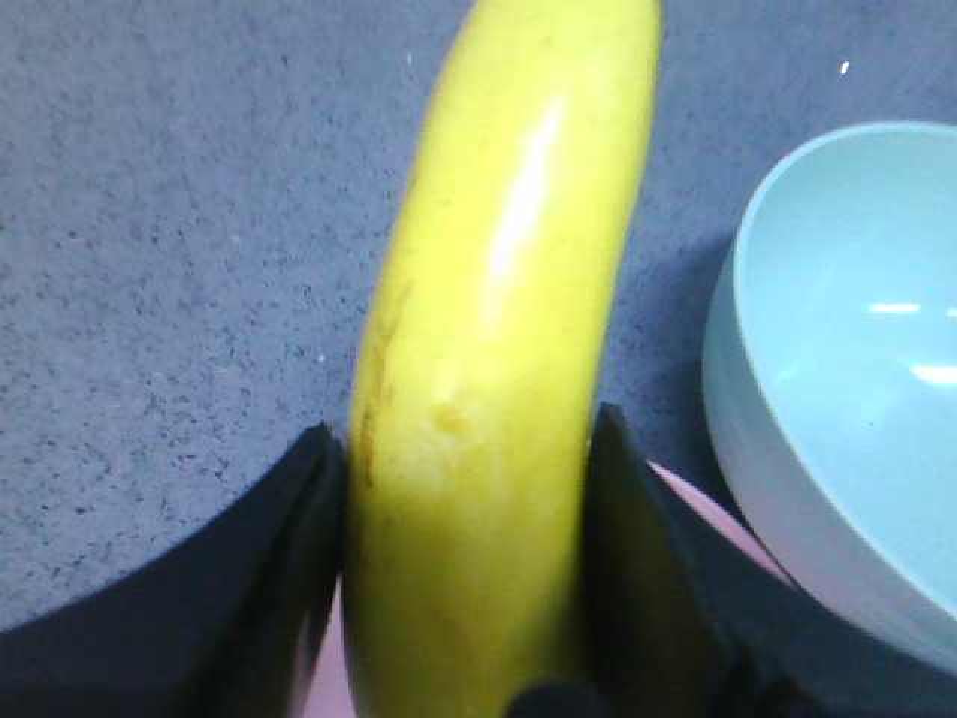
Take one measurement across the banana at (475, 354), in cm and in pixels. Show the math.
Physical size: about 3.5 cm
Endpoints: (363, 340), (597, 370)
Apparent size = sqrt((597 - 363)^2 + (370 - 340)^2) = 236 px
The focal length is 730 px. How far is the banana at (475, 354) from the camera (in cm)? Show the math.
Distance from the camera = focal length * physical size / apparent size = 730 * 3.5 / 236 = 10.8 cm
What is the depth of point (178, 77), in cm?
36.4
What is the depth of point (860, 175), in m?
0.28
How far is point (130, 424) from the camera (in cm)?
26.6
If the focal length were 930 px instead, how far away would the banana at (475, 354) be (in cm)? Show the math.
Distance from the camera = focal length * physical size / apparent size = 930 * 3.5 / 236 = 13.8 cm
